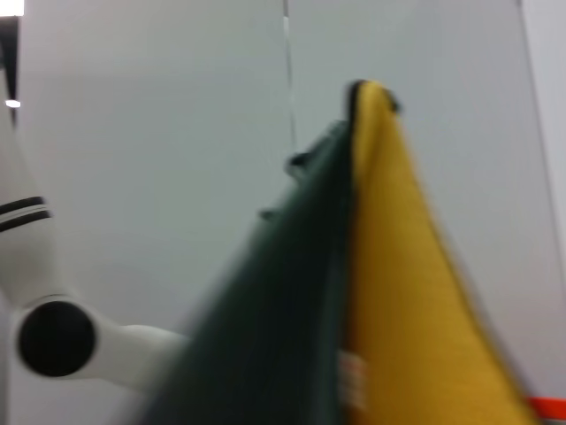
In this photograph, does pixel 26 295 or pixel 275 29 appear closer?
pixel 26 295

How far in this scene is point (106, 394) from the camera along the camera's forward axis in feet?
2.359

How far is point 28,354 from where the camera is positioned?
16.85 inches

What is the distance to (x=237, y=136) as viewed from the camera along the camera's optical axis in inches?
31.53

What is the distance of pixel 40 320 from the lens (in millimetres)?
435

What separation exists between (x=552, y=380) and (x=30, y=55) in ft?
2.965

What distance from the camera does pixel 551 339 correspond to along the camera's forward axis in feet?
2.705

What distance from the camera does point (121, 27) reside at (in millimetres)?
804

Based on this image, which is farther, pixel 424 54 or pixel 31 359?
pixel 424 54

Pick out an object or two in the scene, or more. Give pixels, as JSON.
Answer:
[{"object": "green towel", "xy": [283, 310]}]

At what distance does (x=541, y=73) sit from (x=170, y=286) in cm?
69.7

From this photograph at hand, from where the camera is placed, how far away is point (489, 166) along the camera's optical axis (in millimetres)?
859

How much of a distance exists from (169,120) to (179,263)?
0.691 feet

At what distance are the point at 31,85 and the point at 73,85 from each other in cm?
5.6

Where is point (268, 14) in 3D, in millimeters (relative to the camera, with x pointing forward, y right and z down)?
(850, -32, -314)

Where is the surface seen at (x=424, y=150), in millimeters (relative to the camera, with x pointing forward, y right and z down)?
(845, 214, -99)

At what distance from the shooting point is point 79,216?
74.9 cm
